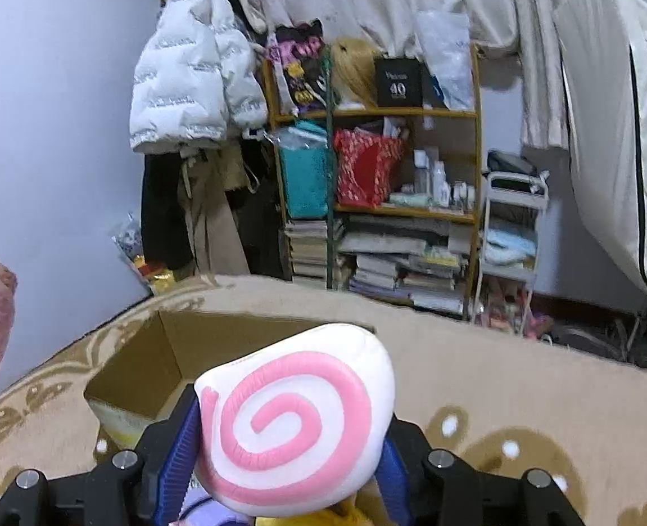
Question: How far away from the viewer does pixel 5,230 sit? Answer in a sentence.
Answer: Its depth is about 0.809 metres.

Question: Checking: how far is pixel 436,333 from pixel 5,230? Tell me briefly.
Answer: Somewhere around 1.304 metres.

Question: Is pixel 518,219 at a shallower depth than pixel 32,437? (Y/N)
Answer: N

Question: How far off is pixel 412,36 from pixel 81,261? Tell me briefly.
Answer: Best guess: 1.440 metres.

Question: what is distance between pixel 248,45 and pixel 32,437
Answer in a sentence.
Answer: I get 1.217 metres.

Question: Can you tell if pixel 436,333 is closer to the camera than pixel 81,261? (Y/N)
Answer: Y

